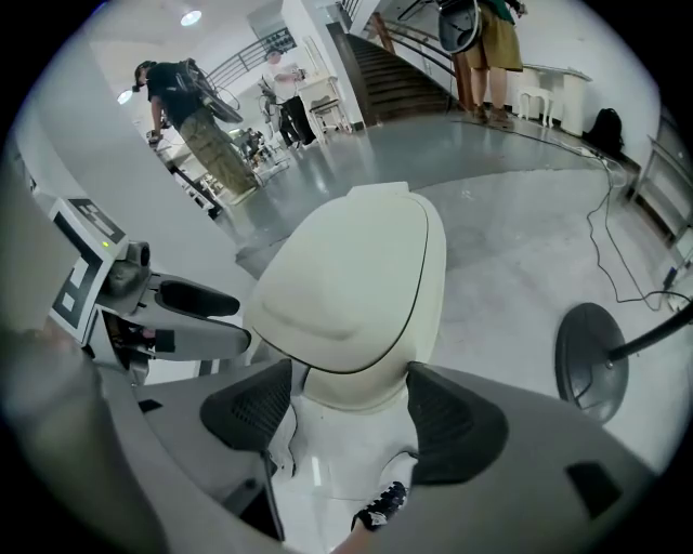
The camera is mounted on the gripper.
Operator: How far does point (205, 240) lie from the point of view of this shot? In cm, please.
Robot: 43.4
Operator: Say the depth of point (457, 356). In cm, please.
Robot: 38.6
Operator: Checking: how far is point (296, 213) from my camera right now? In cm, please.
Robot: 57.7
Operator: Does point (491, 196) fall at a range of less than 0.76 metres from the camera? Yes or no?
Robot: Yes
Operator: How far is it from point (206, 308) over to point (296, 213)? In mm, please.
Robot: 505
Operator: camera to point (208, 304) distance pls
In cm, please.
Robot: 16.4
